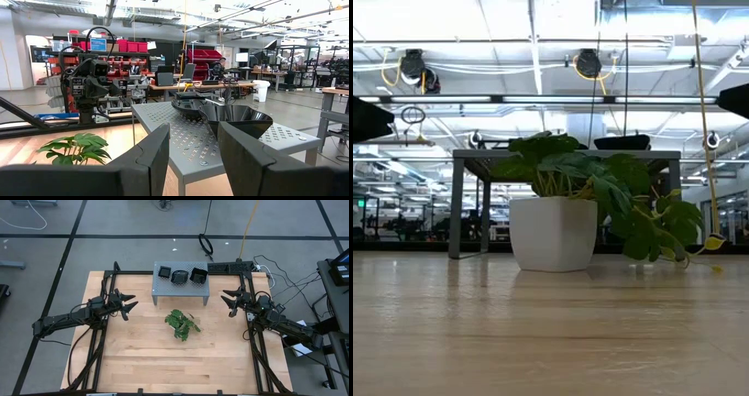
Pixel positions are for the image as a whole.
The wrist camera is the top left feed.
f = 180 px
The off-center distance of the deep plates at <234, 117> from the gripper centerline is 9 centimeters right.
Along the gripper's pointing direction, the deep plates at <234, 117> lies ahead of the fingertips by 17 centimeters.
